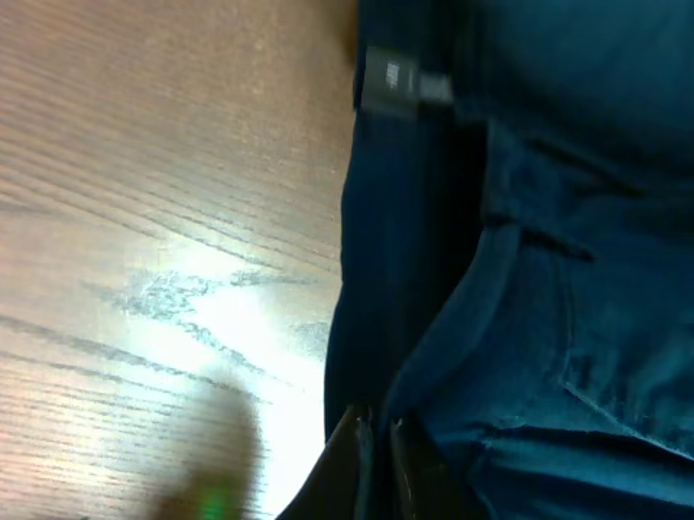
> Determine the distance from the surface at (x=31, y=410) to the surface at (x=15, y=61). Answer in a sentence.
The segment joining the surface at (x=31, y=410) and the surface at (x=15, y=61) has a length of 19.2 centimetres.
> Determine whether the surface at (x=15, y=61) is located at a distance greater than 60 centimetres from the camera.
no
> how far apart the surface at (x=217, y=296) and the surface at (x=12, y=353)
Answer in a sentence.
The surface at (x=12, y=353) lies at a distance from the surface at (x=217, y=296) of about 11.6 centimetres.
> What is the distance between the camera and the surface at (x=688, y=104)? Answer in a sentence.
The surface at (x=688, y=104) appears at a camera distance of 27.0 centimetres.
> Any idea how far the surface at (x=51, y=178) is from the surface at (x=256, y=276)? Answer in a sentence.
From the surface at (x=51, y=178) to the surface at (x=256, y=276) it is 11.9 centimetres.
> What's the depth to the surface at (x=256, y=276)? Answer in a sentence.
From the viewpoint of this photo, the surface at (x=256, y=276) is 28.4 centimetres away.
